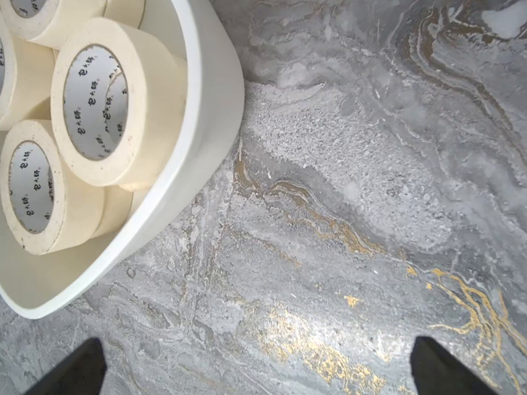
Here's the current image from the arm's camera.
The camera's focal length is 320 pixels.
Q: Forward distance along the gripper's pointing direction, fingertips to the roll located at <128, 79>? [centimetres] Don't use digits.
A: fifteen centimetres
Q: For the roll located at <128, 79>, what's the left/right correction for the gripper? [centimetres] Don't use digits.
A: left by nine centimetres
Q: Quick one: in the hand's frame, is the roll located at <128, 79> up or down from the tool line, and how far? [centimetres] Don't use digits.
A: up by five centimetres
